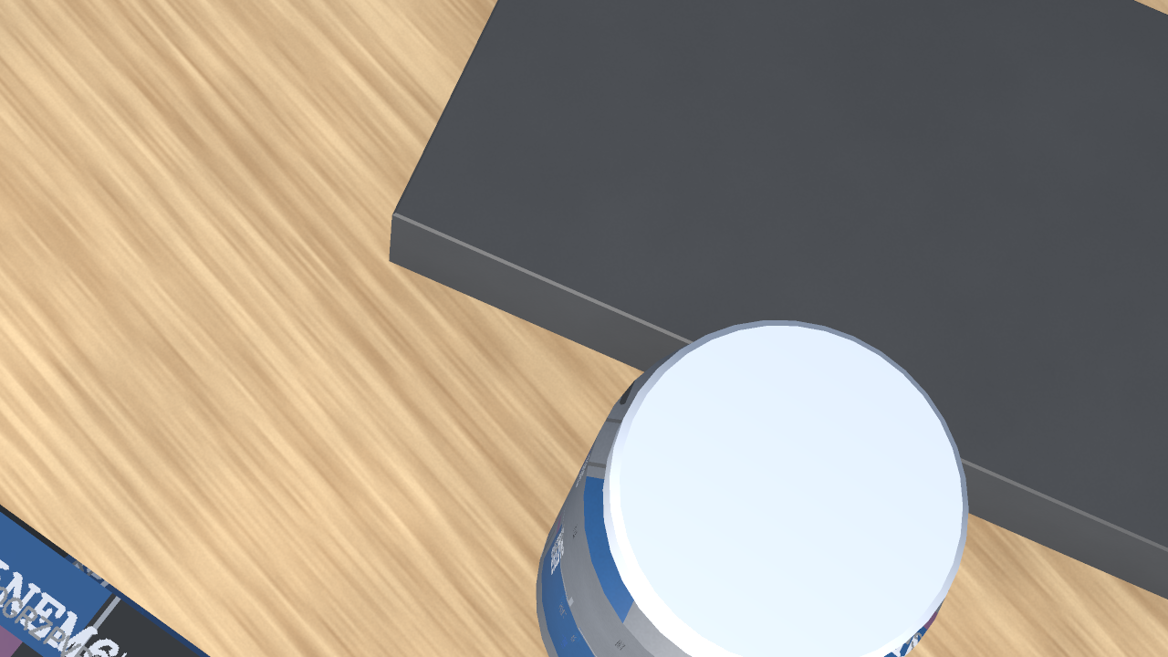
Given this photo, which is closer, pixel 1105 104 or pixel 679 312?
pixel 679 312

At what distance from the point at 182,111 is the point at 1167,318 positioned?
0.30 meters

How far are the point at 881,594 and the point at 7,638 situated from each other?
0.746ft

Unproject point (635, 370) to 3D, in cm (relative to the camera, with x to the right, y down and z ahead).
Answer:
(1.6, 1.3, 57.1)

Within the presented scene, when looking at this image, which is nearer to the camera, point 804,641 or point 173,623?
point 804,641

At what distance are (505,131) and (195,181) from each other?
100mm

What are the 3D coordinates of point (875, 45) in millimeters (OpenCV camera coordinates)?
(89, -86, 571)

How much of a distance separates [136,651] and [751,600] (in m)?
0.20

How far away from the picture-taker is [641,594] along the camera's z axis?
411mm

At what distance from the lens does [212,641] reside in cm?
53.0

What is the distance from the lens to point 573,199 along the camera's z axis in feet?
1.78

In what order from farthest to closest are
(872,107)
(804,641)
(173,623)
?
(872,107)
(173,623)
(804,641)

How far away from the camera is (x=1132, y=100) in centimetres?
57.6

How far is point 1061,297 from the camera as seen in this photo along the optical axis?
55.2 centimetres

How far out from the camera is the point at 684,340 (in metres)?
0.53

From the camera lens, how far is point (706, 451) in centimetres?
41.9

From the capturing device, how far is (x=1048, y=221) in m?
0.56

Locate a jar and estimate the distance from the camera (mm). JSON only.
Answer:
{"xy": [758, 507], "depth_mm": 417}
